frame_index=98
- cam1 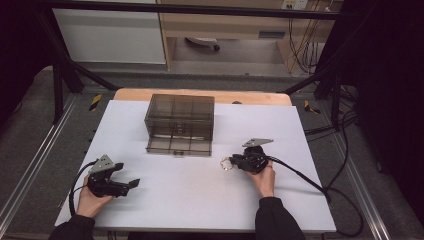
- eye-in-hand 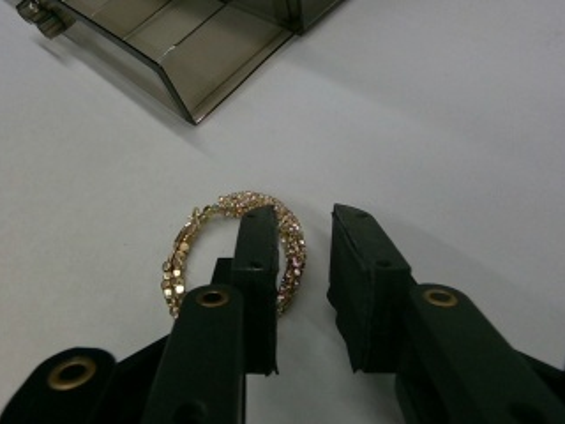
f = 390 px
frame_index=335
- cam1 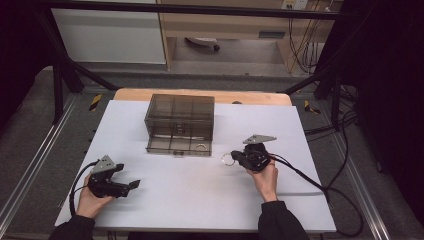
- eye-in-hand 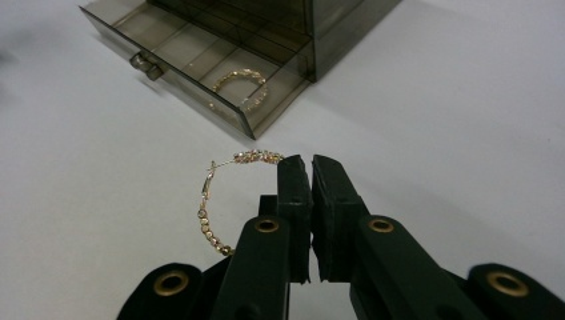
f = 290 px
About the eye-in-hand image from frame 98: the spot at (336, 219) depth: 90 mm
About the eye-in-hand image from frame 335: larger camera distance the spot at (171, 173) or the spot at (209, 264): The spot at (171, 173)
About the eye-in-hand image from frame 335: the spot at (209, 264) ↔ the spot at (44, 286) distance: 96 mm
